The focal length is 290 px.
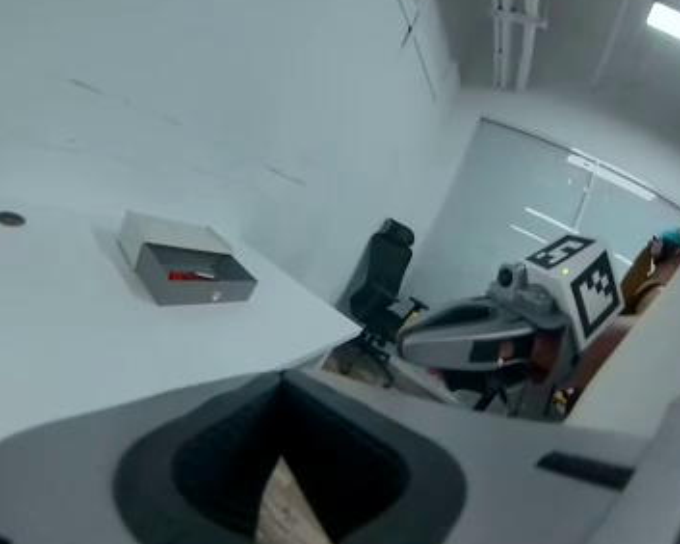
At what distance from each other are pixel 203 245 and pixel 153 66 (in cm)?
47.4

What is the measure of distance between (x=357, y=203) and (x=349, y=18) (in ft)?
3.356

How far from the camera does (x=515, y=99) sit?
7.178 ft

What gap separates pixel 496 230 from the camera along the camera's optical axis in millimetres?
2315

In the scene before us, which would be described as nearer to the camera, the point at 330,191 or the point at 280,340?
the point at 280,340

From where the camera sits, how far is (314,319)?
763mm

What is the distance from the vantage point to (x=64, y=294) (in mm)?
320

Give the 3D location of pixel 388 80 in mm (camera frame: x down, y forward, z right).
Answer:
(-1003, 1363, 294)

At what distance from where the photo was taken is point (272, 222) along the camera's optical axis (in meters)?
1.195

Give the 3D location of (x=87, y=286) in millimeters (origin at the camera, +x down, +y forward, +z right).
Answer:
(37, 368, -408)

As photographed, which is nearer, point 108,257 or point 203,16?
point 108,257

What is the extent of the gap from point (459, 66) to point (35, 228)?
3009 mm

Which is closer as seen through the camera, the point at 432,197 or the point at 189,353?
the point at 189,353

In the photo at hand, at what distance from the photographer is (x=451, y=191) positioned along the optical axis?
245.5 centimetres

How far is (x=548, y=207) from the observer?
213.8 cm

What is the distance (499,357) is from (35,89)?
85.6cm

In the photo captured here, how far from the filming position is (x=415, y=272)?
2595 millimetres
